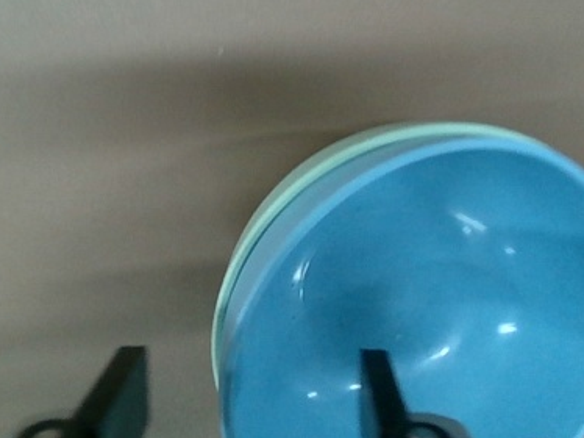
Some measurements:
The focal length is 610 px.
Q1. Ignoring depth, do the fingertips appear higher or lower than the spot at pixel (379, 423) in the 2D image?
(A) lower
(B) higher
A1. (B)

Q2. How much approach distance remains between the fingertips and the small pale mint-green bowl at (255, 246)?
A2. 1.1 cm

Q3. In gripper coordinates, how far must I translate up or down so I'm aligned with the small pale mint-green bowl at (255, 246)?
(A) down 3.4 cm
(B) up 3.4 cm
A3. (B)

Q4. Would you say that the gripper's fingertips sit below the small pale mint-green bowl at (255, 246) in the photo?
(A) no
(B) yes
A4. (B)

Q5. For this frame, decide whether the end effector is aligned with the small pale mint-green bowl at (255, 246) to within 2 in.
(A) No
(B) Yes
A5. (B)

